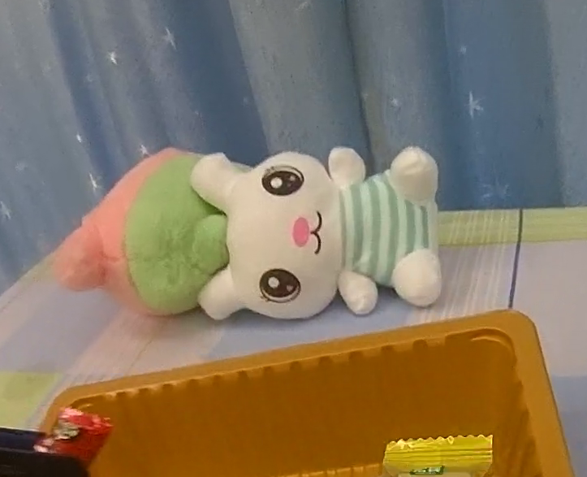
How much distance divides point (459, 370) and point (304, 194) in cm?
19.9

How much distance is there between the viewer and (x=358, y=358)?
0.286m

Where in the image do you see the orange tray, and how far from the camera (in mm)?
[306,382], 295 mm

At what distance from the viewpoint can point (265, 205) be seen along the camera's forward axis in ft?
1.432

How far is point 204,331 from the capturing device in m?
0.493

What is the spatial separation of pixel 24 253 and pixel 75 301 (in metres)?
0.415

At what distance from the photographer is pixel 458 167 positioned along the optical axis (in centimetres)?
64.1

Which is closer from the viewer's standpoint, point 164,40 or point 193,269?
point 193,269

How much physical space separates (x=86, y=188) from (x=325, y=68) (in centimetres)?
41.0

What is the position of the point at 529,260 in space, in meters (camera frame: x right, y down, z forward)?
(0.181, 0.014, 0.446)

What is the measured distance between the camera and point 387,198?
1.447ft

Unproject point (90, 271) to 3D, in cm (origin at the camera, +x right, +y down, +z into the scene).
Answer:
(-16.2, 2.1, 46.6)

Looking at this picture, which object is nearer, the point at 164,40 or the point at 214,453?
the point at 214,453

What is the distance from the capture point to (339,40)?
57.8 centimetres

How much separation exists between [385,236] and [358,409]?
6.69 inches

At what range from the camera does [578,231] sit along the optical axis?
465mm

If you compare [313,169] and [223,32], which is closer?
[313,169]

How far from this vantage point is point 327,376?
0.958 feet
